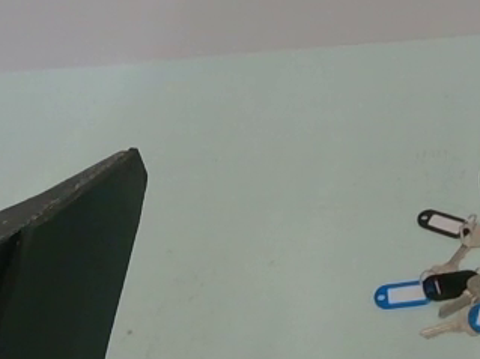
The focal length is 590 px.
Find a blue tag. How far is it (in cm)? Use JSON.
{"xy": [405, 295], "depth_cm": 47.8}
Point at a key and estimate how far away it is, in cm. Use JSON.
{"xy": [458, 325], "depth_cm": 44.8}
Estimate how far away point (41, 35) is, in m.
0.900
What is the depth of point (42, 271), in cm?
9.6
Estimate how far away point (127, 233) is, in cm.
13.8
